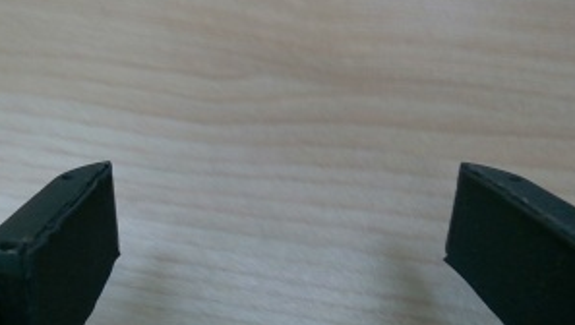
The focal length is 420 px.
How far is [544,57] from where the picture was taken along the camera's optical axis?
15.9 centimetres

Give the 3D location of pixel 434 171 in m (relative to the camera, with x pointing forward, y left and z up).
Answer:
(0.132, -0.044, -0.003)

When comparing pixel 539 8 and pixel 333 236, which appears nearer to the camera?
pixel 333 236

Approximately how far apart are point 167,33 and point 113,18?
0.076 ft

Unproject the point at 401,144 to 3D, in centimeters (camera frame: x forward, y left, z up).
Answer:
(13.6, -3.5, 0.6)

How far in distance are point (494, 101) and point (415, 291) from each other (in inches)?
2.85

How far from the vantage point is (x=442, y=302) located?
0.113m

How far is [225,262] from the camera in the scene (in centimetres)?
11.4

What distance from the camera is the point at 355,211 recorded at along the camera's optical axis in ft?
0.406

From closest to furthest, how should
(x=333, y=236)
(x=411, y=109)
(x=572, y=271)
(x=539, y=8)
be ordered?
(x=572, y=271) → (x=333, y=236) → (x=411, y=109) → (x=539, y=8)

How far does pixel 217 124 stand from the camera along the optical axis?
13.4 cm

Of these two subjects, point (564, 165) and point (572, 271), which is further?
point (564, 165)

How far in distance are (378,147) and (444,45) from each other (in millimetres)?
53

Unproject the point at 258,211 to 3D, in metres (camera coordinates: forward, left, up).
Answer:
(0.121, 0.009, -0.014)

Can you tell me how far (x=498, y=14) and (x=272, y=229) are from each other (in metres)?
0.123

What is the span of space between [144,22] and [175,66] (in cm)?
2.6

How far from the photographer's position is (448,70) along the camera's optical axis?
15.2cm

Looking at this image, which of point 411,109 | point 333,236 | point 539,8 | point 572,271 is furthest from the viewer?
point 539,8

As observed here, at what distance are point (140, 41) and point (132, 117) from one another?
1.33 inches

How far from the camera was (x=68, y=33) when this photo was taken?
148 millimetres

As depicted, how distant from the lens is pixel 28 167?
12.2 centimetres

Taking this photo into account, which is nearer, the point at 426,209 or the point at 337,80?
the point at 426,209

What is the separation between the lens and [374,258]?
0.118m
